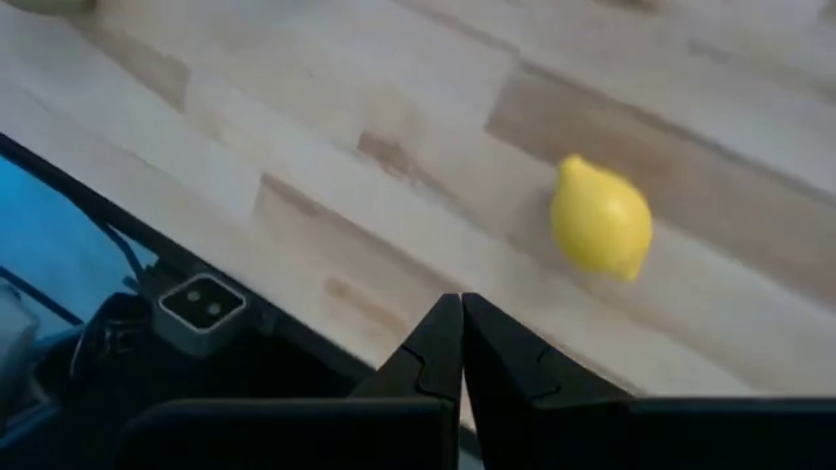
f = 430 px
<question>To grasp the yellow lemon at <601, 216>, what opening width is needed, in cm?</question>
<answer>4.7cm</answer>
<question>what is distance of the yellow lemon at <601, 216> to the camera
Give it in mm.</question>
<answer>189mm</answer>
